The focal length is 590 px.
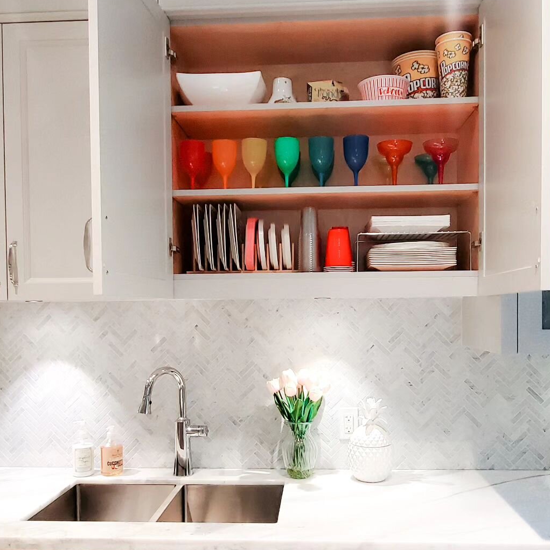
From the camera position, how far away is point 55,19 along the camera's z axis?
1.63 m

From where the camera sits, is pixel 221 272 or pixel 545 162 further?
pixel 221 272

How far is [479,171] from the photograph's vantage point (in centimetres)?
159

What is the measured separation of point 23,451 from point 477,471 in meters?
1.48

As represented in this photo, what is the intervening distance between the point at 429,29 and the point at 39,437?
1768mm

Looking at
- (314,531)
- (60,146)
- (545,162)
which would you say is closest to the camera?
(545,162)

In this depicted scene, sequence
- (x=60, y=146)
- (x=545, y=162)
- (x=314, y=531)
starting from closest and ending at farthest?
(x=545, y=162), (x=314, y=531), (x=60, y=146)

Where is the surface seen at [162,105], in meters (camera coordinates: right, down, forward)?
(-0.30, -0.46, 1.60)

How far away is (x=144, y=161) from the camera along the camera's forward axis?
4.69 ft

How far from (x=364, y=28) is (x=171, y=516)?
1516 millimetres

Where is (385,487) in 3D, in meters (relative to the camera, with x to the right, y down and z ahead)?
(0.32, 0.61, 1.69)

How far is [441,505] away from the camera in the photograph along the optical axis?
5.04ft

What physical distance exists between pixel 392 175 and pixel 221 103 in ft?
1.78

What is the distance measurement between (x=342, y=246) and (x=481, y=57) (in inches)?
24.9

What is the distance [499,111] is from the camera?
4.57 feet

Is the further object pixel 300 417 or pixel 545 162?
pixel 300 417

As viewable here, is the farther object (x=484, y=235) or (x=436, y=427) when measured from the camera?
(x=436, y=427)

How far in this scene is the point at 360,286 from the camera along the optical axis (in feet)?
5.36

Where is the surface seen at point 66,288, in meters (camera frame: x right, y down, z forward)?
(-0.57, 0.04, 1.62)

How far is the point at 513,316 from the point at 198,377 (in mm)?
988

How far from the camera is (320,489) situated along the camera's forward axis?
168cm

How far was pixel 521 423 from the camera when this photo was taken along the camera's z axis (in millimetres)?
1837

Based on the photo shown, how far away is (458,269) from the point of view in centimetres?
177
